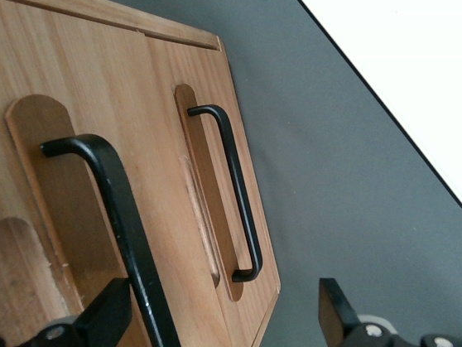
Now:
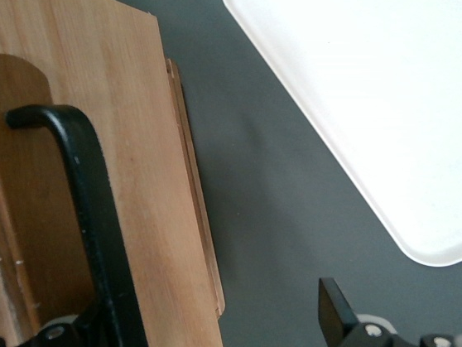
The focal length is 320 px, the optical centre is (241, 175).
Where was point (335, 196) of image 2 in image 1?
[400, 168]
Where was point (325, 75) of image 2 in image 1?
[392, 47]
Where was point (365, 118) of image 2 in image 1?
[434, 88]
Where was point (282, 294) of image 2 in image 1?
[342, 267]
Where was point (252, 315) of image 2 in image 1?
[308, 290]
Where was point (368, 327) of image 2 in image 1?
on the gripper
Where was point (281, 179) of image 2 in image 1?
[342, 154]
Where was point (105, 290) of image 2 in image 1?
on the gripper
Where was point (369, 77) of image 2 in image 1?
[440, 46]
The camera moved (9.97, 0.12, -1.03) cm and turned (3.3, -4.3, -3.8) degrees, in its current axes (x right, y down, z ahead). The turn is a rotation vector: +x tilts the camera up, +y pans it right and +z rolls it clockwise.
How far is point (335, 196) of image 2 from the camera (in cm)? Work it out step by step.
Same point in image 1: (400, 168)
Lens distortion: small
Corrected for the turn = (400, 168) rotated by (-3.3, 4.3, 3.8) degrees = (431, 198)
Shift in x = 431 - 335 = 96 px
Pixels from centre = 431 - 241 = 190 px
Depth = (focal length * move right - pixels from centre * move ahead) / shift = (320 * 9.97 - 190 * (-1.03)) / 96 = (3190.4 - (-195.7)) / 96 = 3386.1 / 96 = 35.3 cm
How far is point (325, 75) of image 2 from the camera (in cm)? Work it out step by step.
Same point in image 1: (392, 47)
Lens distortion: small
Corrected for the turn = (392, 47) rotated by (-3.3, 4.3, 3.8) degrees = (427, 74)
Shift in x = 427 - 325 = 102 px
Pixels from centre = 427 - 241 = 186 px
Depth = (focal length * move right - pixels from centre * move ahead) / shift = (320 * 9.97 - 186 * (-1.03)) / 102 = (3190.4 - (-191.58)) / 102 = 3381.98 / 102 = 33.2 cm
